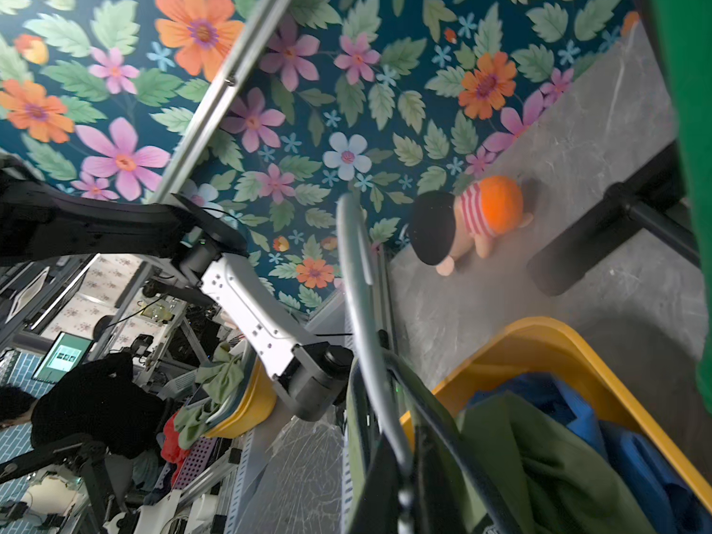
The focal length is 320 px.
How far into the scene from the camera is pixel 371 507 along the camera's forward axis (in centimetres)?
6.6

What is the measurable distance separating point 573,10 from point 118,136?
0.772 metres

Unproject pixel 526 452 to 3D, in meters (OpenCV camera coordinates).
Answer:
(0.123, 0.125, 0.217)

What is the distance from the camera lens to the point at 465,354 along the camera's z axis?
0.406m

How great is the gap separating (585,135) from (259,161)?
1.781ft

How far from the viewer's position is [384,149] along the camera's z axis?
0.612 m

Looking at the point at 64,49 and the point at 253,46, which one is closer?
the point at 253,46

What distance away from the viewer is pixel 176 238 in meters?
0.517

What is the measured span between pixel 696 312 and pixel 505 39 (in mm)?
470

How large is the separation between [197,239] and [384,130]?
36.0 centimetres

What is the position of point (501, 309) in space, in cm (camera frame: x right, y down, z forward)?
(19.0, 5.2, 39.1)

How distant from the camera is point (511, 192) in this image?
402mm

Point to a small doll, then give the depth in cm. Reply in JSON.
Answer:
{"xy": [470, 221], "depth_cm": 43.2}

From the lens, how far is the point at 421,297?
536 millimetres

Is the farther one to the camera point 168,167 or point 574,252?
point 168,167

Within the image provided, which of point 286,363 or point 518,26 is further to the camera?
point 518,26

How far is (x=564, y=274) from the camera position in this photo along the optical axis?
328 millimetres

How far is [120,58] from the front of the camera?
522 millimetres
